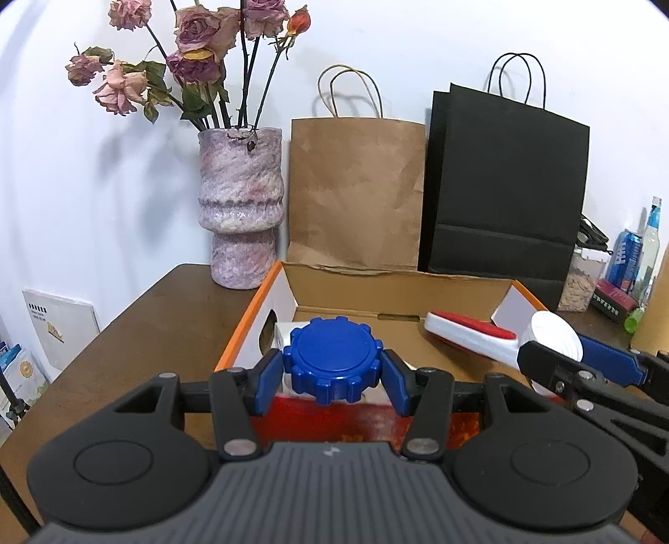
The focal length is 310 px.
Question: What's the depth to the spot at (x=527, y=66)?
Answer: About 37.5 centimeters from the camera.

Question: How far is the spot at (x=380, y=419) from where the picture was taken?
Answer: About 18.5 centimeters.

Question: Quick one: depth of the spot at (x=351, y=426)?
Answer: About 19.0 centimeters from the camera.

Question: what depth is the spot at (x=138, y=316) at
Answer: Its depth is about 36.9 centimeters.

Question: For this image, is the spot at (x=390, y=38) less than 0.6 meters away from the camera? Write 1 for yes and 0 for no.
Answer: 1

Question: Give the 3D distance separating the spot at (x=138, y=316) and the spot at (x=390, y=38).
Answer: The distance is about 56.9 centimeters.

